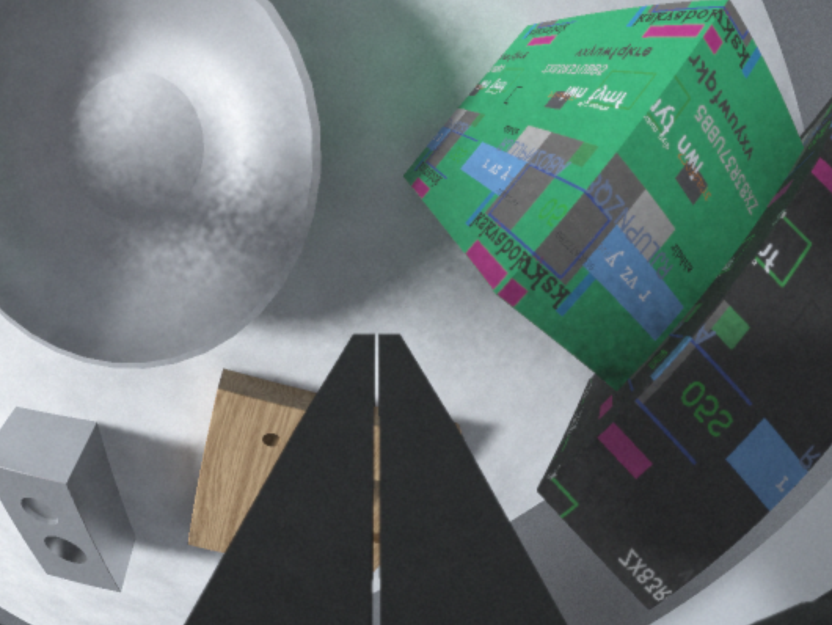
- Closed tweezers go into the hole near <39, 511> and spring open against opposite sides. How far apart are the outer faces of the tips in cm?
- About 2.8 cm.
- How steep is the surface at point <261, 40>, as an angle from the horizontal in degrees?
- About 58 degrees.
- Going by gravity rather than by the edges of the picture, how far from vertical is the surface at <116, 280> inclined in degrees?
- About 51 degrees.
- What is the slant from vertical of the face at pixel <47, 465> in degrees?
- About 0 degrees.
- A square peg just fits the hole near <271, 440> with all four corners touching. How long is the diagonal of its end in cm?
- About 1.1 cm.
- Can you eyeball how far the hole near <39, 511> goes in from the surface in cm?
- About 0.5 cm.
